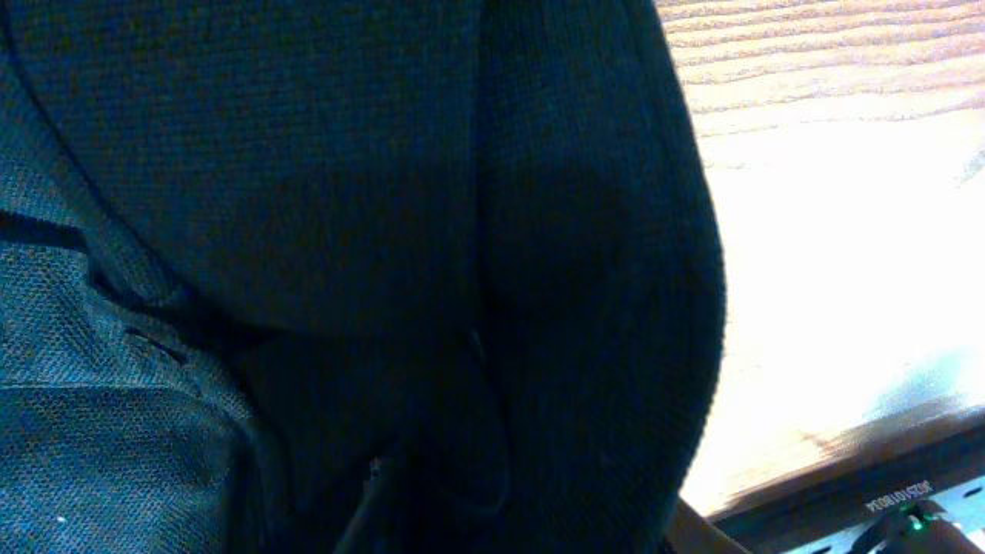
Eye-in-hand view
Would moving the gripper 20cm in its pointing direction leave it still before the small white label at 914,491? No
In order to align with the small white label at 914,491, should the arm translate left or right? It's right for the small white label at 914,491.
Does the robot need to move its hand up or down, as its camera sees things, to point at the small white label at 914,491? Go down to aim at the small white label at 914,491.
